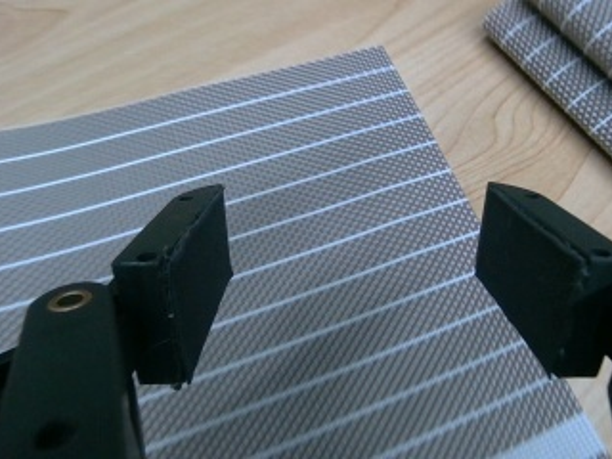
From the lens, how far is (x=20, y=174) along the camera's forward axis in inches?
5.82

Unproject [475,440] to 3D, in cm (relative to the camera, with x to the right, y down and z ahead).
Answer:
(5.0, 6.3, 11.9)

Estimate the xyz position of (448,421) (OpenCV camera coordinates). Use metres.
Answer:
(0.043, 0.058, 0.121)

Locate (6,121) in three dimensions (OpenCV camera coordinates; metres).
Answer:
(-0.108, -0.039, 0.156)

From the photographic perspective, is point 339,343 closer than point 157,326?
No

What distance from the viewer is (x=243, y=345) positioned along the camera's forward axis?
0.13m

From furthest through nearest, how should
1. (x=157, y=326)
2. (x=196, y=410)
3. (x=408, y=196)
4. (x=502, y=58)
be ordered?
(x=502, y=58)
(x=408, y=196)
(x=196, y=410)
(x=157, y=326)

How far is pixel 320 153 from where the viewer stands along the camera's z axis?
156mm

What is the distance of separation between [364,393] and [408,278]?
4.0 cm

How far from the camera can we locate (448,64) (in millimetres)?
176

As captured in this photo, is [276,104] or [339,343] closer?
[339,343]

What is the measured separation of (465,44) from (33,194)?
18.1 centimetres

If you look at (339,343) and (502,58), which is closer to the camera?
(339,343)

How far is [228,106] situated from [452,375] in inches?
4.94

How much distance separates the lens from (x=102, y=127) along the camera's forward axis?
6.16 inches

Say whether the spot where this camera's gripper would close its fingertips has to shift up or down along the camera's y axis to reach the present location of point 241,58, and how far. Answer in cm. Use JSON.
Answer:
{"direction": "up", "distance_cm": 6.6}

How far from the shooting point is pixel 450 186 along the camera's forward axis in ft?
0.50

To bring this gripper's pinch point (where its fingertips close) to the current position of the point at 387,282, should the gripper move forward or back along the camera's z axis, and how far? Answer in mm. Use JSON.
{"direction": "forward", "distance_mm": 30}

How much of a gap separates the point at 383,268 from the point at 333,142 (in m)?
0.05

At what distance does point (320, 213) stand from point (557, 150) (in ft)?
0.33

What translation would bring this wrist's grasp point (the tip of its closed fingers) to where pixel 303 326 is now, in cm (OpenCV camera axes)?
(-1.2, 3.5, 2.4)

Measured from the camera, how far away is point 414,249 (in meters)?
0.14

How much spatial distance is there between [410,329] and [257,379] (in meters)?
0.05

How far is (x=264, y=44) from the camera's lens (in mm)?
176

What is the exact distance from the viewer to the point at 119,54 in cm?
17.0

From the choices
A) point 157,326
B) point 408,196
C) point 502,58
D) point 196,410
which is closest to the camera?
point 157,326

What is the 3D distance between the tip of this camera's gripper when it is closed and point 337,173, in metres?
0.05
